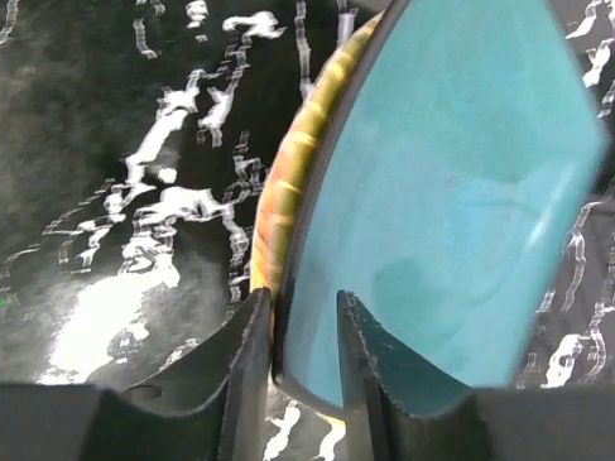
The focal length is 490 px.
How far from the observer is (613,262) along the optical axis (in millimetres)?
350

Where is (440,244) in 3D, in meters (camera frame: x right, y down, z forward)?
(0.051, 0.005, 0.190)

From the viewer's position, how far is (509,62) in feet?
0.605

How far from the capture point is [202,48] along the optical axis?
19.2 centimetres

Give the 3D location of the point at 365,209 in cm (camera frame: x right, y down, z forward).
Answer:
(1.9, -0.7, 15.8)

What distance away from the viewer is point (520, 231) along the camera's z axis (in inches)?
8.87

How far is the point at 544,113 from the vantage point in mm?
210

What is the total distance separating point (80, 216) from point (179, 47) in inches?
2.93

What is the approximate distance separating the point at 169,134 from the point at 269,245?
80mm

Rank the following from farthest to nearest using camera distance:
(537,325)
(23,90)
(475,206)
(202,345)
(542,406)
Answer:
(537,325) > (475,206) > (23,90) > (202,345) > (542,406)

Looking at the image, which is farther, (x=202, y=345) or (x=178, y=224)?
(x=178, y=224)

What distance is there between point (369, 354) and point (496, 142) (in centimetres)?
13.4

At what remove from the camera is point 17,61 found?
16.6cm

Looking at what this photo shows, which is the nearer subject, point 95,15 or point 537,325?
point 95,15

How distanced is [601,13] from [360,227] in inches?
9.47

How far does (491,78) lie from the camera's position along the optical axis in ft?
0.594

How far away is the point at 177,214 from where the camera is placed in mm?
202

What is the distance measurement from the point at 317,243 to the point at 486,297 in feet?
0.370

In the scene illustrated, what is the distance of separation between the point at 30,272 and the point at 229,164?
86mm

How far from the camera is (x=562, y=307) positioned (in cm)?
33.5

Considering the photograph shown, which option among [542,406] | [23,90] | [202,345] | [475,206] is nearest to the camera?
[542,406]

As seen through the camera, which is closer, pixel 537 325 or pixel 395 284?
pixel 395 284

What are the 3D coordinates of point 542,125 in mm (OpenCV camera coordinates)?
(102, -46, 212)
